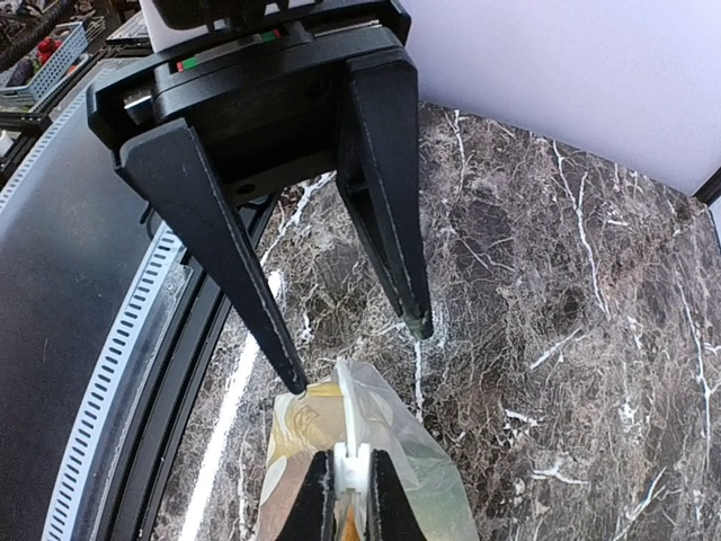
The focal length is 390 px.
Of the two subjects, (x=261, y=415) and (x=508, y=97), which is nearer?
(x=261, y=415)

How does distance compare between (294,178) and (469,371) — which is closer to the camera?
(294,178)

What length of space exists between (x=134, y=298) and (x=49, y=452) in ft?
0.684

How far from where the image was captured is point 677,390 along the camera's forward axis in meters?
0.347

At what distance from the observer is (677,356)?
367 mm

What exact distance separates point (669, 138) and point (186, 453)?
823 mm

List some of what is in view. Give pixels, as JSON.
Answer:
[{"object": "thin pale zipper strip", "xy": [347, 433]}]

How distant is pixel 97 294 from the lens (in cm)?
38.7

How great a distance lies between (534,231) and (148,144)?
45.7 centimetres

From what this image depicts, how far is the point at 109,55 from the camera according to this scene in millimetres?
620

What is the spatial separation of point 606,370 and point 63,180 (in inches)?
30.51

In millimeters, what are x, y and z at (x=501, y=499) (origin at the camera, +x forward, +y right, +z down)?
(307, 146, 219)

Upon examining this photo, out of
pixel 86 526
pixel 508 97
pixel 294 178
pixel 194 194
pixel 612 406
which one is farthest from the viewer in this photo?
pixel 508 97

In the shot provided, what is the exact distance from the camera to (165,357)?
0.361 m

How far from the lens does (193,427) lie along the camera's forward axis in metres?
0.332

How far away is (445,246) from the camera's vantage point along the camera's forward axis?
1.407 ft

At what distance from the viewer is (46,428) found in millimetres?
312

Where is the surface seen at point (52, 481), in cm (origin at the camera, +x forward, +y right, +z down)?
(28.7, -32.2, 22.7)
